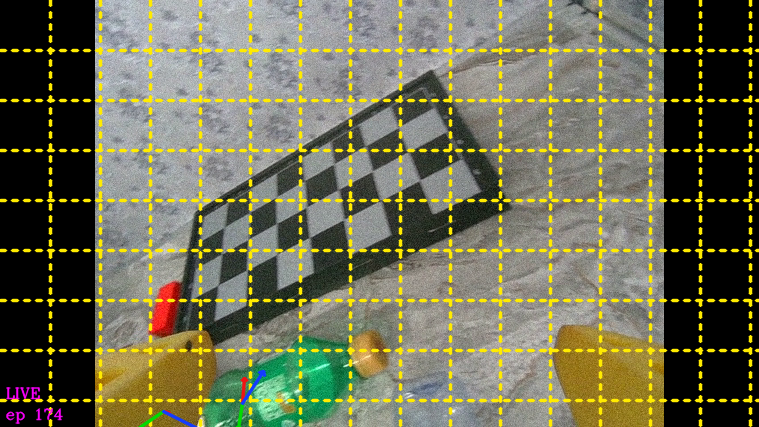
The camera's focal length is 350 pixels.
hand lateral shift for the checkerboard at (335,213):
left 44 millimetres
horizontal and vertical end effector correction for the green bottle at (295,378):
left 61 millimetres / down 136 millimetres
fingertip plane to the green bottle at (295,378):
101 millimetres
